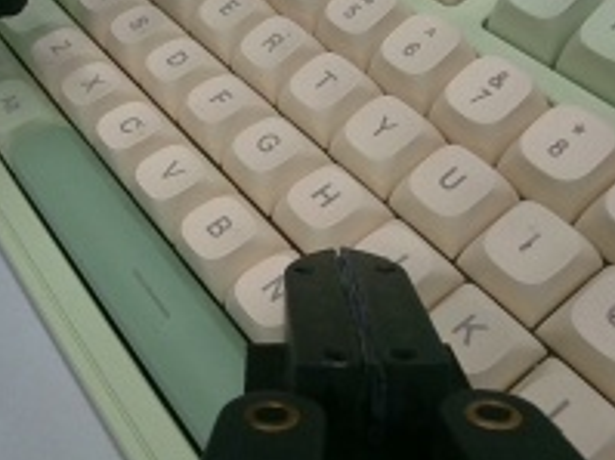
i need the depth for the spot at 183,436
11.4 centimetres
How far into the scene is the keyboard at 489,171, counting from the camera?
12.6 centimetres
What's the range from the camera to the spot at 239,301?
12.1 centimetres
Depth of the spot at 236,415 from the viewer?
7.0 centimetres
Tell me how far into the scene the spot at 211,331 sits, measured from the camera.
12.0 centimetres
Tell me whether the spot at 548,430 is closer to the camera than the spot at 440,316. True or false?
true
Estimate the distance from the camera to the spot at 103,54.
17.2 centimetres
